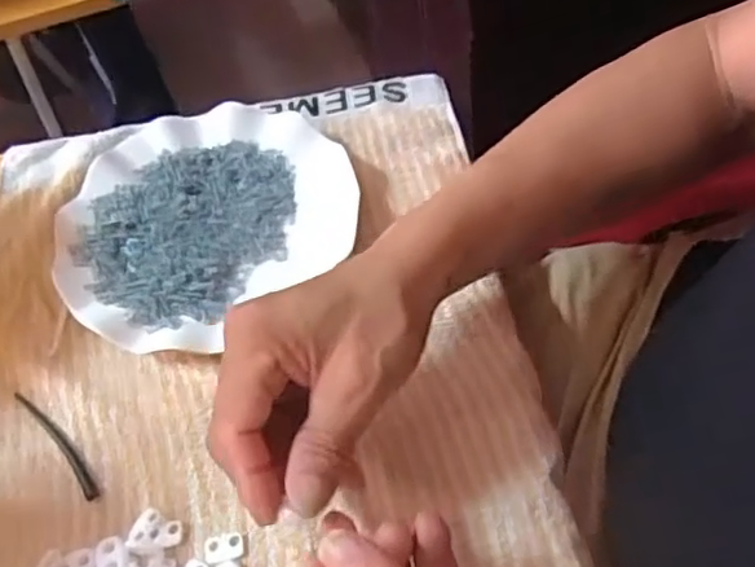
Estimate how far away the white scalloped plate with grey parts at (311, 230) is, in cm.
47.6
